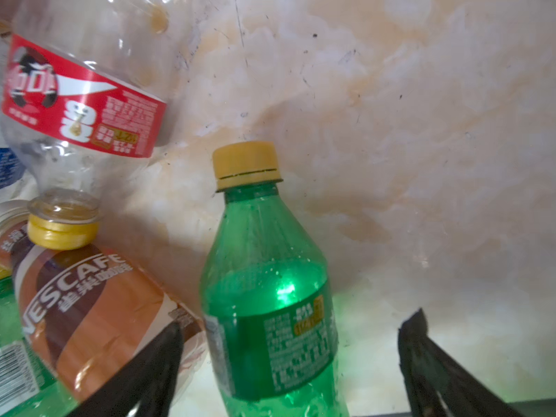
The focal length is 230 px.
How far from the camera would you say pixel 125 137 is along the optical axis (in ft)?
0.40

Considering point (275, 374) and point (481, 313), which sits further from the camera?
point (481, 313)

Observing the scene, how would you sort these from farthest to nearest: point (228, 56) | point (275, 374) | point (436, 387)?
point (228, 56), point (275, 374), point (436, 387)

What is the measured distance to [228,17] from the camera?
0.461 feet

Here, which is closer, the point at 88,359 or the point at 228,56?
the point at 88,359

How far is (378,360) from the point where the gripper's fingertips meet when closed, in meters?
0.08

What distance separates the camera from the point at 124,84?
11.2 centimetres

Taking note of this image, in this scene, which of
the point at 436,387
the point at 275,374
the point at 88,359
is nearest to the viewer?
the point at 436,387

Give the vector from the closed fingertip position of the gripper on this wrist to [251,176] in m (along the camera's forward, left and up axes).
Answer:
(0.009, 0.016, 0.063)

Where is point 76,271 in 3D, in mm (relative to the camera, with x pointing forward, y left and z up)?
(133, 111, -33)

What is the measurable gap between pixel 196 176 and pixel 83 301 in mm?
85

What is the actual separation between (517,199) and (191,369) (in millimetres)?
199

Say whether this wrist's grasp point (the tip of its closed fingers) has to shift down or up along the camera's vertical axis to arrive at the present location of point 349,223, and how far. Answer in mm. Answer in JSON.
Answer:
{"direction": "up", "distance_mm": 41}

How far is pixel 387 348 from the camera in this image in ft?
0.46

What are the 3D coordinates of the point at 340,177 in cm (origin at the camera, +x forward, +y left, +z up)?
(13.6, -3.7, 1.7)

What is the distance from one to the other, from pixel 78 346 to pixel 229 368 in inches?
3.05

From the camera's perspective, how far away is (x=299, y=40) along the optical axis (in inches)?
5.24

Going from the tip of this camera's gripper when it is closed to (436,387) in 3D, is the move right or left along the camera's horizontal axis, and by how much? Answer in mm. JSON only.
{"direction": "right", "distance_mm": 45}

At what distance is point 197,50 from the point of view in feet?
0.48

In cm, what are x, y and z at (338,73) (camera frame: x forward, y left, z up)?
(13.0, -3.5, 7.1)

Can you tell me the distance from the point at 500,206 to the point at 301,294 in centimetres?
11.5

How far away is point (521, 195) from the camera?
0.381ft

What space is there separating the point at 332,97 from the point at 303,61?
2.6 cm

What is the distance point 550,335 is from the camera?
11.9cm

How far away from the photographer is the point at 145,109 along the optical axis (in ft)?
0.40

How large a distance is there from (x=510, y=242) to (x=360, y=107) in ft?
0.34

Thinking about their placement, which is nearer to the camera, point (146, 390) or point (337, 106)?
point (146, 390)
